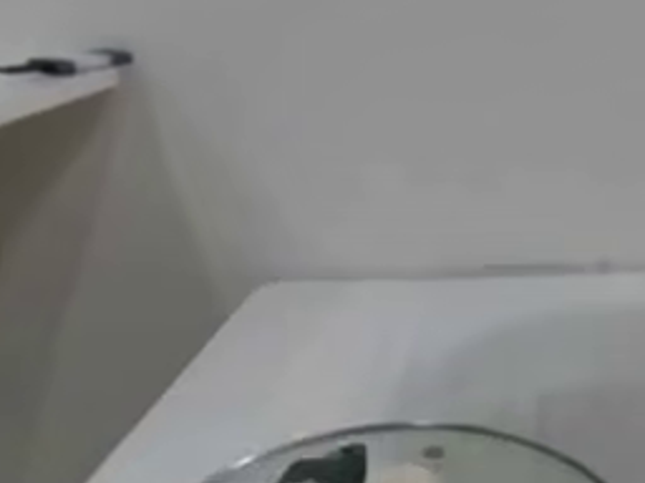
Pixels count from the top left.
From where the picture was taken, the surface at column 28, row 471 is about 95.5 cm away.
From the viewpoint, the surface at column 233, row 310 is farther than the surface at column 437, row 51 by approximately 13.1 cm.
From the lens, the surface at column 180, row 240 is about 82.1 cm away.
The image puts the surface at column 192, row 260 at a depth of 82.5 cm.
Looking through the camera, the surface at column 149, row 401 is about 88.6 cm away.
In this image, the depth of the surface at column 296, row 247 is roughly 79.3 cm.
